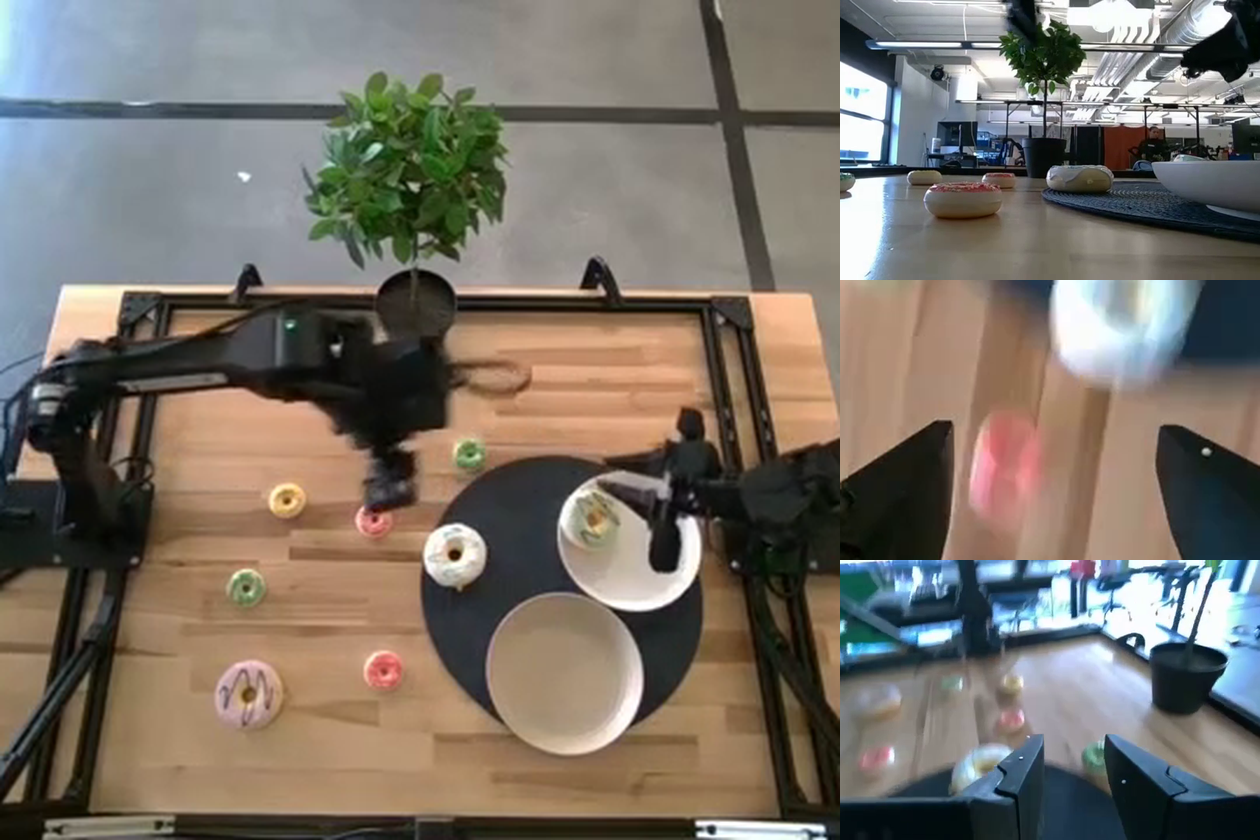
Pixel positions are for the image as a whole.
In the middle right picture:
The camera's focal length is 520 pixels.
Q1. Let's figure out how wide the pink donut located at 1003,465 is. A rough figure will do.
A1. 43 mm.

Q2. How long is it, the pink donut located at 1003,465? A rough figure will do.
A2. 76 mm.

